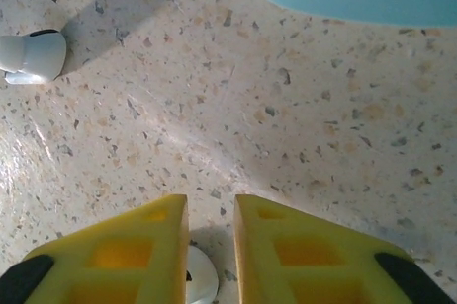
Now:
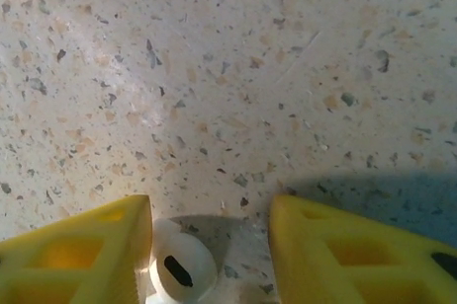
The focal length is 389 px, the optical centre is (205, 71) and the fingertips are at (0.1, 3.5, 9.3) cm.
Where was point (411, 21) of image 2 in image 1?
[295, 41]
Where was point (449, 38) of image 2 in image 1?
[325, 46]
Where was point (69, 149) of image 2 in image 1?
[95, 195]
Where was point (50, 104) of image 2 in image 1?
[77, 162]
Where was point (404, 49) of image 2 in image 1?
[296, 63]
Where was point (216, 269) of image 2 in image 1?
[216, 275]
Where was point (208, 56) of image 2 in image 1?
[168, 101]
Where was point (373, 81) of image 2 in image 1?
[283, 93]
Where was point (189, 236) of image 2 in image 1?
[192, 249]
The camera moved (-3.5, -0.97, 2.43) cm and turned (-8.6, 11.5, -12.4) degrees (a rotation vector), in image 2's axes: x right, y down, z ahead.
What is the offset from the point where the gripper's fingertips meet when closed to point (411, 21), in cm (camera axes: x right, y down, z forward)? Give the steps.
In image 1: (295, 41)
Lens distortion: small
With the camera's turn undone = (295, 41) rotated by (8.6, -11.5, 12.4) degrees = (227, -5)
Parallax in x = 227 - 411 = -184 px
Pixels from centre = 227 - 205 = 22 px
Depth = (focal length * move right - pixels from centre * move ahead) / parallax = (389 * (-3.5) - 22 * 2.43) / (-184) = (-1361.5 - 53.46) / (-184) = -1414.96 / (-184) = 7.7 cm
Right of the camera = (x - centre x) * depth / focal length = (411 - 205) * 7.7 / 389 = 4.1 cm
Down from the camera = (y - centre y) * depth / focal length = (21 - 71) * 7.7 / 389 = -1.0 cm
From the fingertips = (right, down, depth) - fingertips = (4.1, -1.0, 7.7) - (0.1, 3.5, 9.3) = (4.0, -4.5, -1.6) cm
Between the fingers? no
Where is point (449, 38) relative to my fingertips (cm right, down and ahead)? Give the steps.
In image 1: (325, 46)
Lens distortion: small
With the camera's turn undone = (325, 46) rotated by (8.6, -11.5, 12.4) degrees = (254, 7)
Parallax in x = 254 - 449 = -195 px
Pixels from centre = 254 - 205 = 49 px
Depth = (focal length * move right - pixels from centre * move ahead) / parallax = (389 * (-3.5) - 49 * 2.43) / (-195) = (-1361.5 - 119.07) / (-195) = -1480.57 / (-195) = 7.6 cm
Right of the camera = (x - centre x) * depth / focal length = (449 - 205) * 7.6 / 389 = 4.8 cm
Down from the camera = (y - centre y) * depth / focal length = (38 - 71) * 7.6 / 389 = -0.6 cm
From the fingertips = (right, down, depth) - fingertips = (4.8, -0.6, 7.6) - (0.1, 3.5, 9.3) = (4.7, -4.1, -1.7) cm
Between the fingers? no
